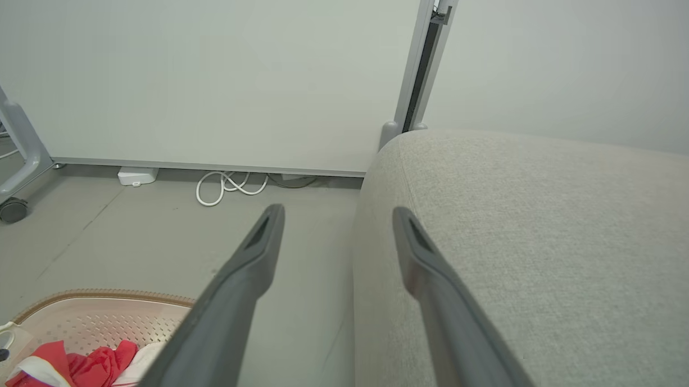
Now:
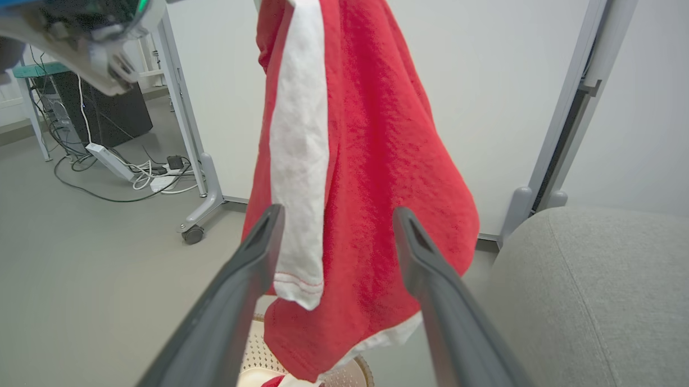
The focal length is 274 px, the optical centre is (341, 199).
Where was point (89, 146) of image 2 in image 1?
out of view
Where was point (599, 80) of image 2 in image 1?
[450, 7]
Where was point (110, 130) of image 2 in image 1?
out of view
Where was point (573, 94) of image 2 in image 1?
[427, 20]
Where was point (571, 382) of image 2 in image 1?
[399, 290]
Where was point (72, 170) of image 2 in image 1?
out of view
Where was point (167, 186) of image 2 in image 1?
out of view
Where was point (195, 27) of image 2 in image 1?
out of view
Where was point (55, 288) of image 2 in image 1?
out of view
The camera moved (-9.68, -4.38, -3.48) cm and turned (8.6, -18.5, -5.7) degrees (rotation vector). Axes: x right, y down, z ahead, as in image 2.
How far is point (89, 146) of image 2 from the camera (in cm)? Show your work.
Match in image 1: out of view, so can't triangulate
Estimated depth ≈ 105.7 cm
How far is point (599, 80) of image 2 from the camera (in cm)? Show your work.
Match in image 1: (450, 7)
Lens distortion: too large to triangulate
Estimated depth ≈ 52.4 cm
